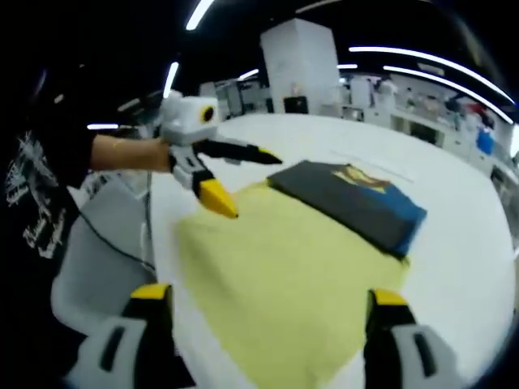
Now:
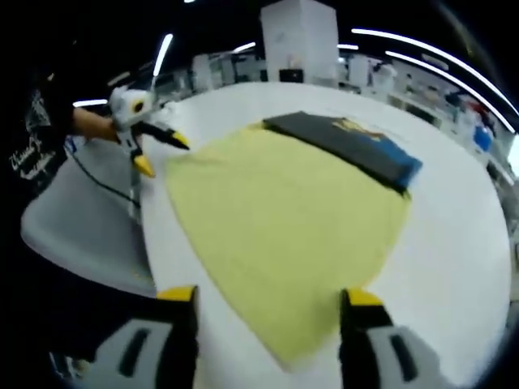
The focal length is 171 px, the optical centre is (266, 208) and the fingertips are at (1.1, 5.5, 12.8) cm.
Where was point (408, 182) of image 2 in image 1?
[408, 245]
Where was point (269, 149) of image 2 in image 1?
[272, 215]
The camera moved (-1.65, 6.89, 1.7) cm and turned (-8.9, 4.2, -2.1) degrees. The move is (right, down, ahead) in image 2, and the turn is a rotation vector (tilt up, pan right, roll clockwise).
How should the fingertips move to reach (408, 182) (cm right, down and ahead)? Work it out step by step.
Match in image 1: (408, 245)
Lens distortion: too large to triangulate
Depth by eye ≈ 18.6 cm
Right of the camera ≈ 21.1 cm
Down from the camera ≈ -3.8 cm
Offset = (right, down, depth) − fingertips = (21.1, -3.8, 18.6) − (1.1, 5.5, 12.8) = (20.0, -9.3, 5.8) cm
Between the fingers? no
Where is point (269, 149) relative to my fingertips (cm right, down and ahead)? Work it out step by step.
Match in image 1: (272, 215)
Lens distortion: too large to triangulate
Depth by eye ≈ 27.9 cm
Right of the camera ≈ 0.6 cm
Down from the camera ≈ -10.1 cm
Offset = (right, down, depth) − fingertips = (0.6, -10.1, 27.9) − (1.1, 5.5, 12.8) = (-0.5, -15.6, 15.1) cm
Between the fingers? no
